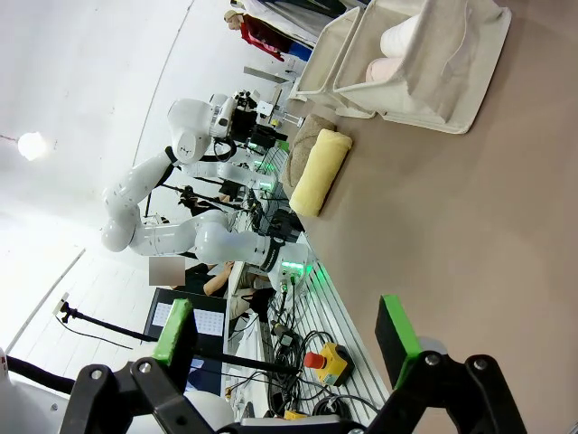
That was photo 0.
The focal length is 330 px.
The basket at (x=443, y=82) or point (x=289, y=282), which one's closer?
The basket at (x=443, y=82)
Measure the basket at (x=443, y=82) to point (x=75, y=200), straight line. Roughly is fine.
Around 5.16 metres
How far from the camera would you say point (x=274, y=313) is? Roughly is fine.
Around 1.31 metres
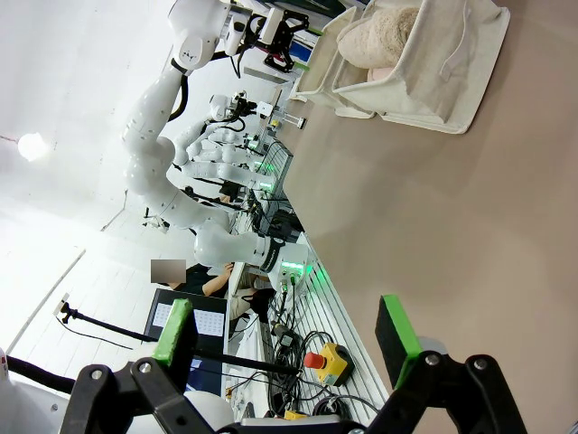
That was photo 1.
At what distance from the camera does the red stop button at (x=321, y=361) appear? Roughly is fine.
Around 0.70 metres
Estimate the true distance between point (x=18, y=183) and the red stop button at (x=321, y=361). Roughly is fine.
Around 5.40 metres
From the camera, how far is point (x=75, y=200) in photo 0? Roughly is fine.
Around 4.21 metres
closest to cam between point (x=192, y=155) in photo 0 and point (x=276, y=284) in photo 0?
Point (x=192, y=155) in photo 0
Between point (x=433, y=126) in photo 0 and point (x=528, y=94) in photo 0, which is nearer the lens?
Point (x=528, y=94) in photo 0
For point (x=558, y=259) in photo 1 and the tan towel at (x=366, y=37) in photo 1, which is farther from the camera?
The tan towel at (x=366, y=37) in photo 1
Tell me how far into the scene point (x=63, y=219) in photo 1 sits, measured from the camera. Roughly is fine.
Around 4.08 metres
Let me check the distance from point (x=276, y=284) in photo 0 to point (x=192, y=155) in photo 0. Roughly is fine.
Around 0.56 metres
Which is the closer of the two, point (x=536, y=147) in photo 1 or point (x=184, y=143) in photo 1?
Point (x=536, y=147) in photo 1
